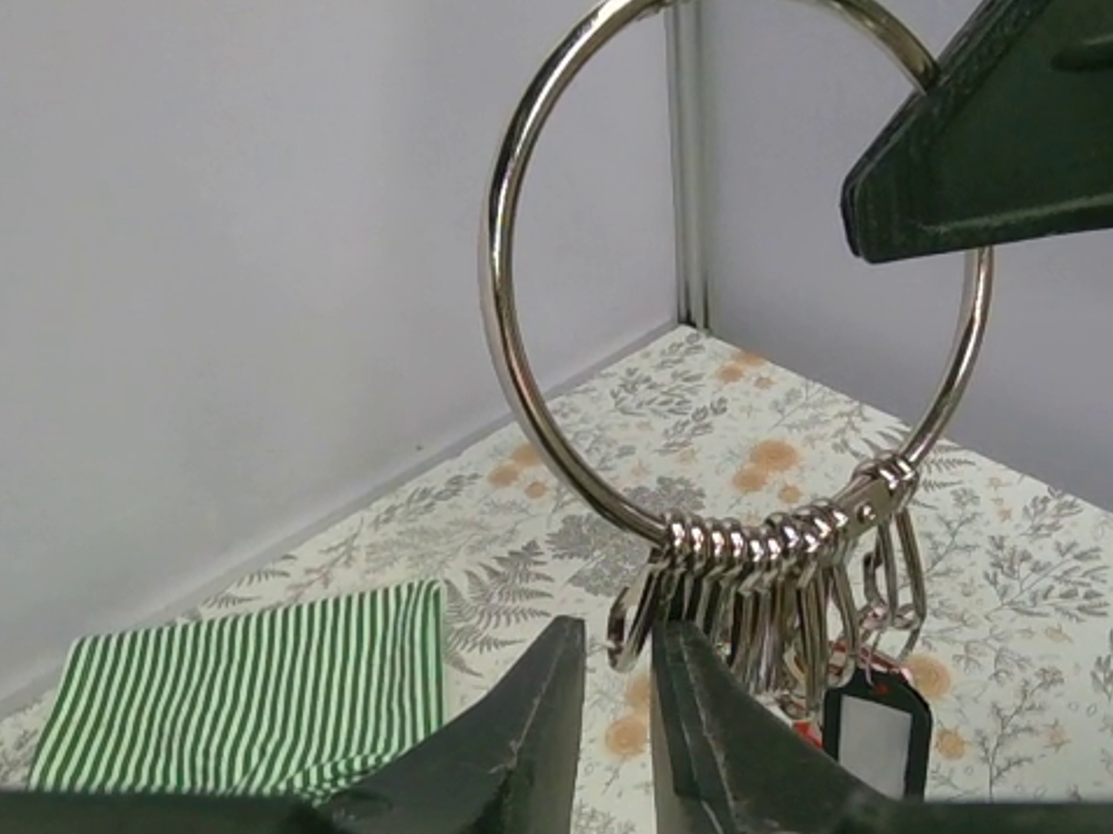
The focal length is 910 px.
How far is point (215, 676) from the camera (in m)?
0.654
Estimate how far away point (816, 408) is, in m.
0.867
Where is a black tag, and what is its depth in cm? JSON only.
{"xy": [878, 723], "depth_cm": 18.0}
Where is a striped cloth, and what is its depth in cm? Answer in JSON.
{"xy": [294, 700], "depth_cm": 63.5}
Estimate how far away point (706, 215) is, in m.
0.959
